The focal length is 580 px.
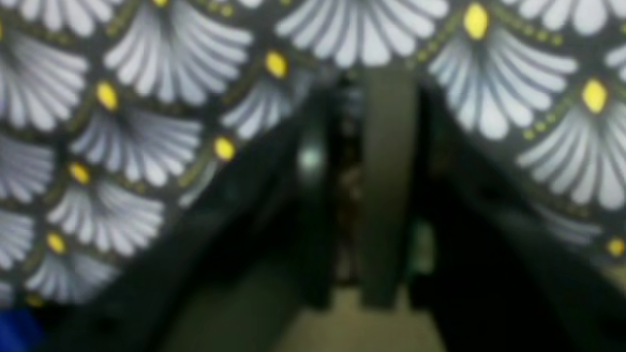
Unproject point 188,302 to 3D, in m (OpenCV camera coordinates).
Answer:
(-0.014, 0.015, 0.070)

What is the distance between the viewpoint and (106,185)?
0.142 meters

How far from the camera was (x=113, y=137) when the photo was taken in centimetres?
13.1

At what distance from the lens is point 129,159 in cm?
13.5

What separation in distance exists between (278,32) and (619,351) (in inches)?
2.98

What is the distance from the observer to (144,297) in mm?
70

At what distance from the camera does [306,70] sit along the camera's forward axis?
0.361 ft

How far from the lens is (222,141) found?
12.6 cm

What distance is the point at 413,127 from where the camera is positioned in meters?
0.094

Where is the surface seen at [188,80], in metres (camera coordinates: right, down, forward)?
(-0.024, -0.019, 0.117)

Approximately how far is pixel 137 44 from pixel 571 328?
9.1 cm

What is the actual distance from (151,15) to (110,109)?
2.6 cm

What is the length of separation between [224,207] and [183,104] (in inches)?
1.71

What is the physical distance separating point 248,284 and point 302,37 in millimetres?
47

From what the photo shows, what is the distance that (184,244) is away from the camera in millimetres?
78

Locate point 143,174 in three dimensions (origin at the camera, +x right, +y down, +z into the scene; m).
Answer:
(-0.038, 0.000, 0.137)

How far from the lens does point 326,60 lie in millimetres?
107
